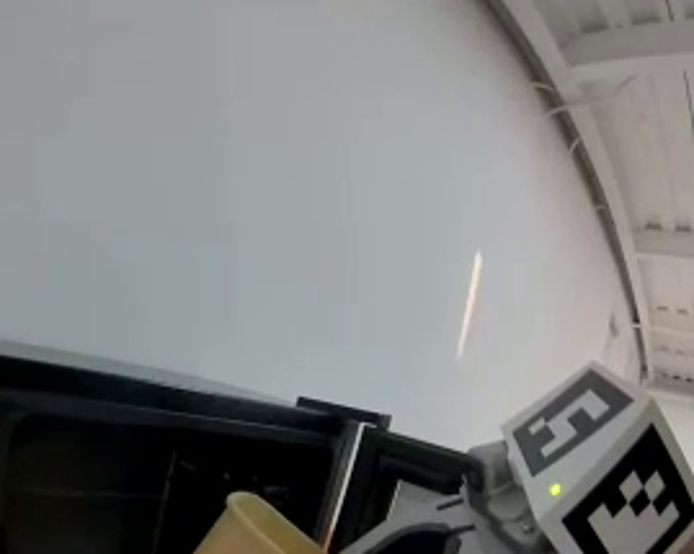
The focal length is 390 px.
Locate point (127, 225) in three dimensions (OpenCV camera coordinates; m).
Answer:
(-0.329, -0.100, 0.567)

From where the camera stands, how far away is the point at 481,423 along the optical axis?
1.477 meters

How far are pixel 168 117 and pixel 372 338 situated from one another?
2.145 ft

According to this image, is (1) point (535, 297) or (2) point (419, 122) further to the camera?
(1) point (535, 297)

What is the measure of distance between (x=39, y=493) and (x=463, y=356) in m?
1.269

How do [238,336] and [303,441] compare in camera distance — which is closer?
[303,441]

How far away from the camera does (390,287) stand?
1.047 metres

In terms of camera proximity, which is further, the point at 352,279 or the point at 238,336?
the point at 352,279

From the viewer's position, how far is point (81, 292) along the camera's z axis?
497mm

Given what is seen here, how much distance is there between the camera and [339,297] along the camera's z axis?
0.907 m

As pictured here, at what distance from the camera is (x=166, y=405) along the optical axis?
0.816ft

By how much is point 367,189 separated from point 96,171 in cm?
62.1

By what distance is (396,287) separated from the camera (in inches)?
41.91

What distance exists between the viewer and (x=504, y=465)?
7.56 inches

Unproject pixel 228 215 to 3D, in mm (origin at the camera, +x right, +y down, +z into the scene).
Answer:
(-204, -118, 709)

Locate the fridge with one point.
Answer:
[119,503]

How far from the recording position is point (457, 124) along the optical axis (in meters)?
1.380

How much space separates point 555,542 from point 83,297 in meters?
0.602
